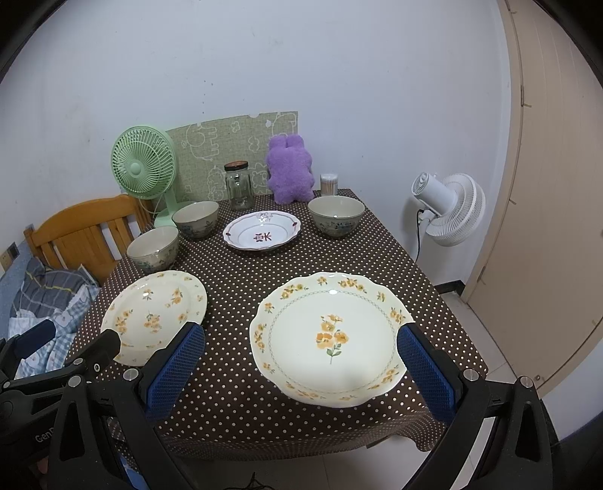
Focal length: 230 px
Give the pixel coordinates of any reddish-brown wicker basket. This photo doesn't show any reddish-brown wicker basket.
